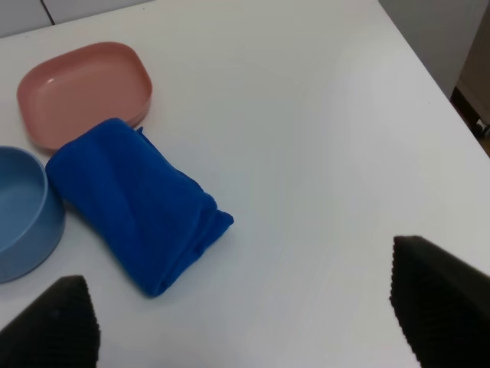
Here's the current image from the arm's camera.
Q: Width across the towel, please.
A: 7.9 cm
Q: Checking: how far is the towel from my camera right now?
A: 35.9 cm
